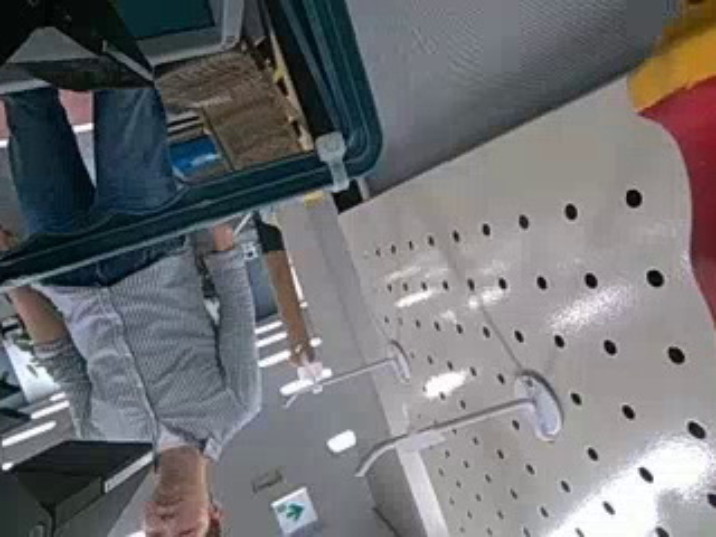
**Question:** Estimate how far from the lens point column 591, row 108 is. Measure in mm.
**Answer:** That's 164mm.

**Question:** Is point column 408, row 397 nearer the camera than point column 504, row 321, or is it the reverse?
**Answer:** Point column 504, row 321, by the look of it.

**Question:** Estimate how far point column 392, row 77 lies from point column 504, row 321 in the physical scene. Measure in mm.
**Answer:** About 187mm.

**Question:** From the camera, how far is point column 392, row 77, in mm?
**Answer:** Depth: 334mm.

